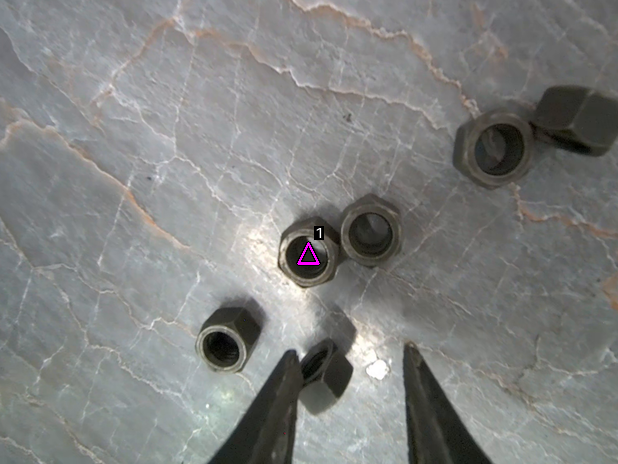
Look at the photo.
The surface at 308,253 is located 1.7 inches from the end effector's fingertips.
